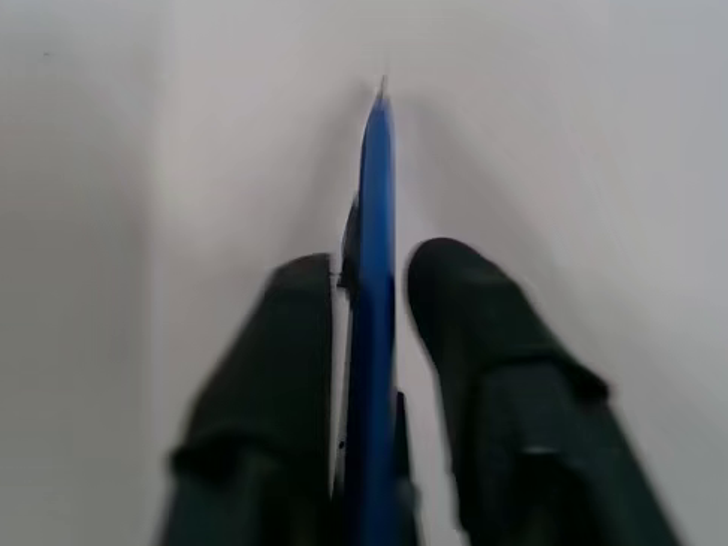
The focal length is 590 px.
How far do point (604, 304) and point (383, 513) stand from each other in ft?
0.31

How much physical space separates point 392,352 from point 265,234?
0.197 feet

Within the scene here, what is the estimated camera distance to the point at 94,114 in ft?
0.48

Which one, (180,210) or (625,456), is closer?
(625,456)

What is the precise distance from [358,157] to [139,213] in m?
0.06

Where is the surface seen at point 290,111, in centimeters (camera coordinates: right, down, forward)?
(-2.0, -4.3, 15.4)

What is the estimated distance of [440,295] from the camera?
83mm

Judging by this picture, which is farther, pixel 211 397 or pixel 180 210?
pixel 180 210

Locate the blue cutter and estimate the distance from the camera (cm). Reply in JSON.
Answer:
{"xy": [375, 211], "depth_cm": 10.7}

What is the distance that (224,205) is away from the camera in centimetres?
14.0

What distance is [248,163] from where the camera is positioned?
5.74 inches

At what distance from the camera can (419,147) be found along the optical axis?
0.504ft

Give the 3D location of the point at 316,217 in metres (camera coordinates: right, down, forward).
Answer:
(-0.012, -0.014, 0.141)

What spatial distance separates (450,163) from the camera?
153 mm

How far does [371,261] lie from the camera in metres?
0.10

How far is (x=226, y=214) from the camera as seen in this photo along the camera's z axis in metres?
0.14

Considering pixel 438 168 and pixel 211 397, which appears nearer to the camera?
pixel 211 397
